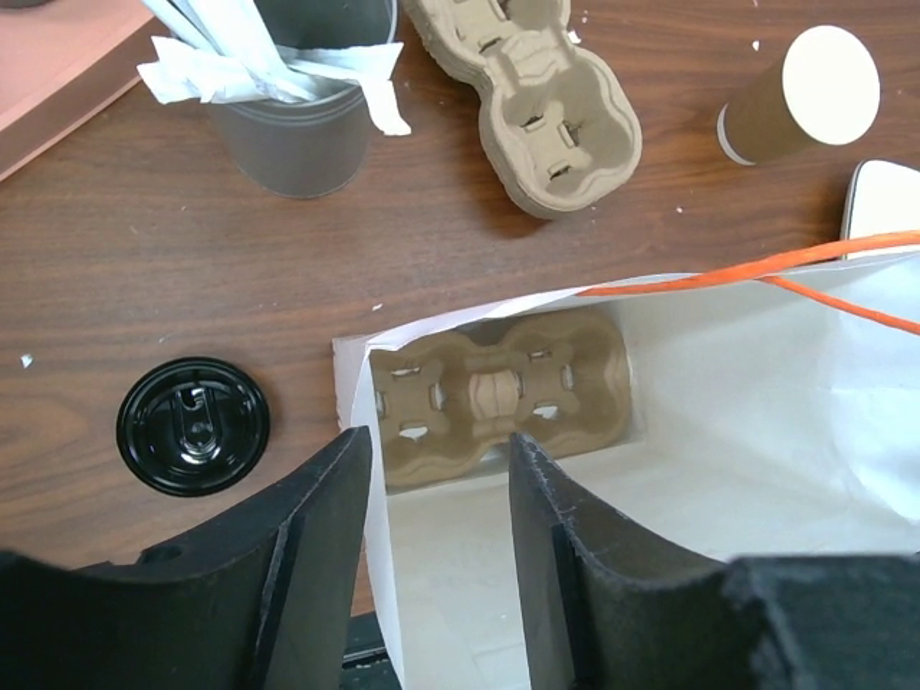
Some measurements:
The arm's lateral step to align the jaws with the black lid is 0.174 meters left.
The arm's lateral step to align the jaws with the tan cup is 0.273 meters right.
Measured along the approach axis, the fingertips are short of the tan cup by 0.337 meters.
